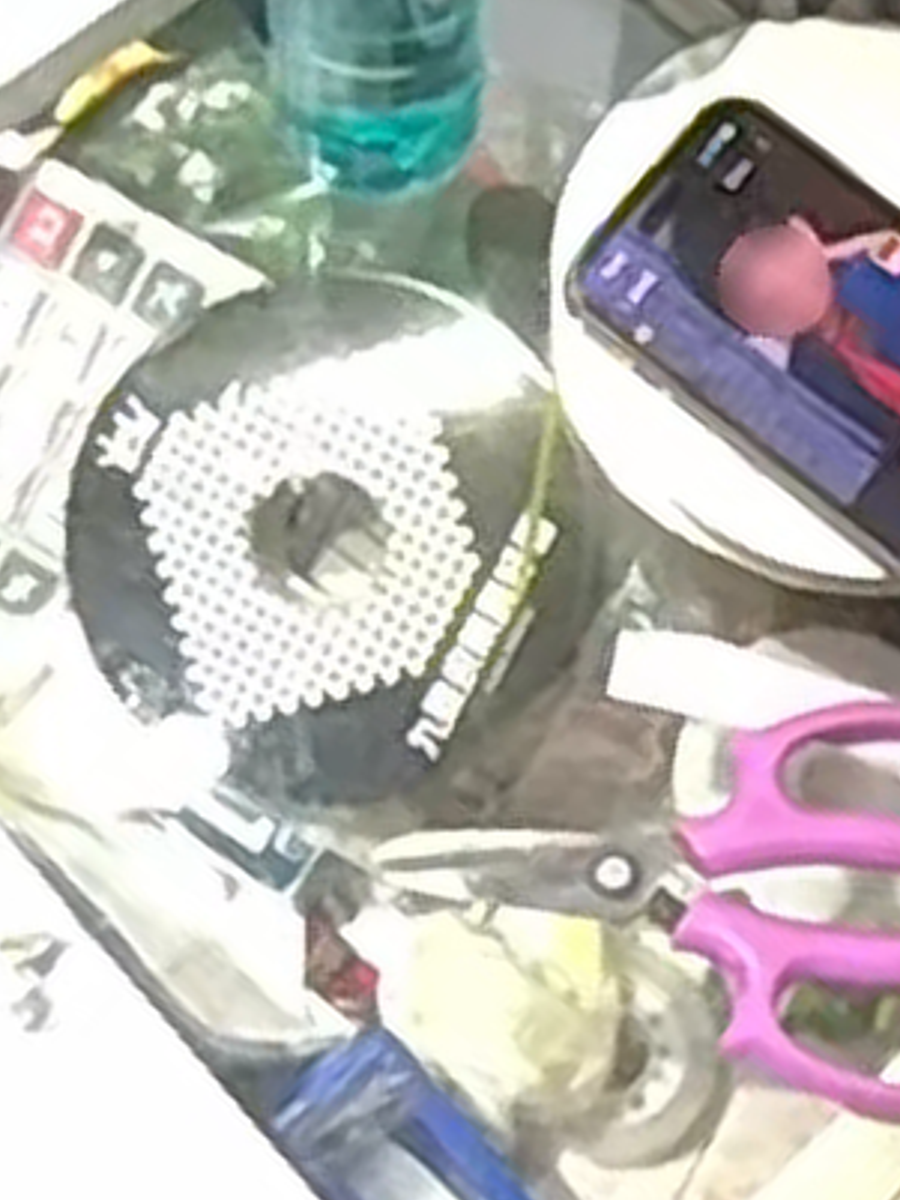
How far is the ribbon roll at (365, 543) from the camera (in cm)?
63.9
